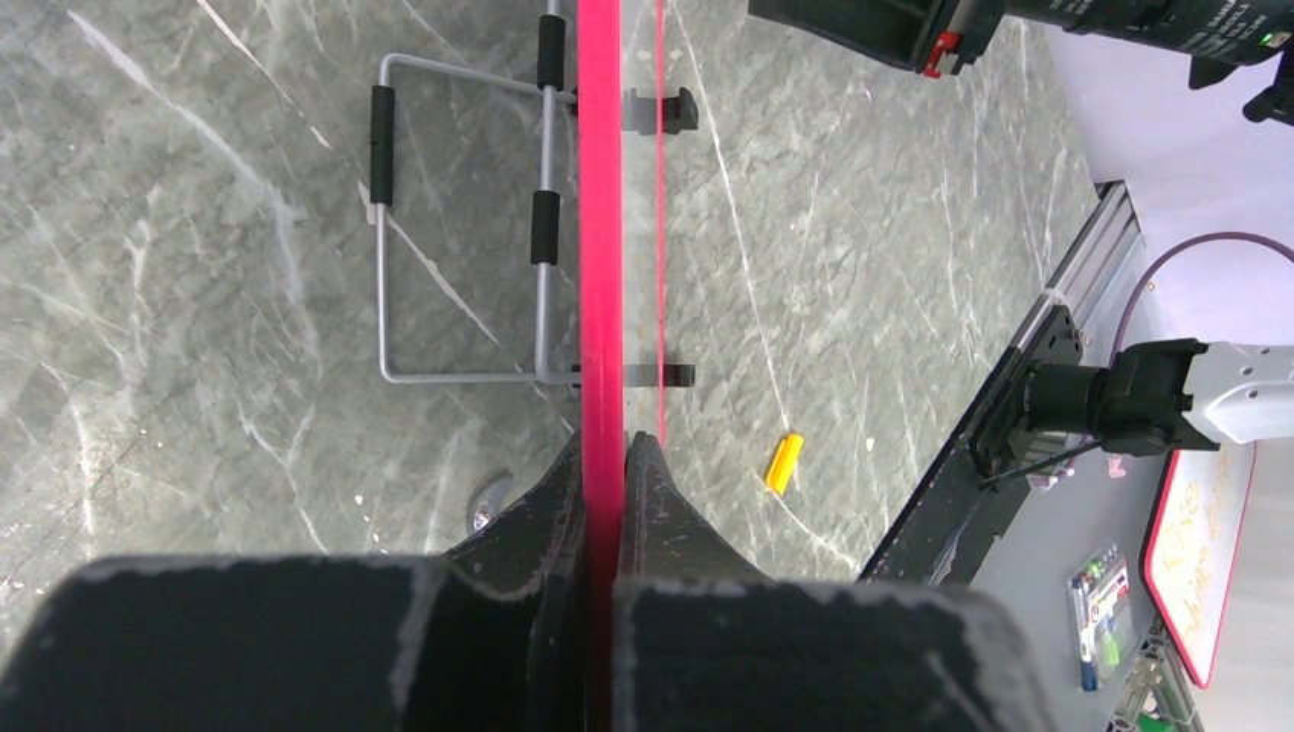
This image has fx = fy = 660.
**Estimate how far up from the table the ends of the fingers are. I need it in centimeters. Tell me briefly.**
I'd estimate 20.3 cm.

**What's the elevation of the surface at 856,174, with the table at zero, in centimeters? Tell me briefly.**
It's 0.0 cm up.

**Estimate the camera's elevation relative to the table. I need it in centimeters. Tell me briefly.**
The camera is at 33.1 cm.

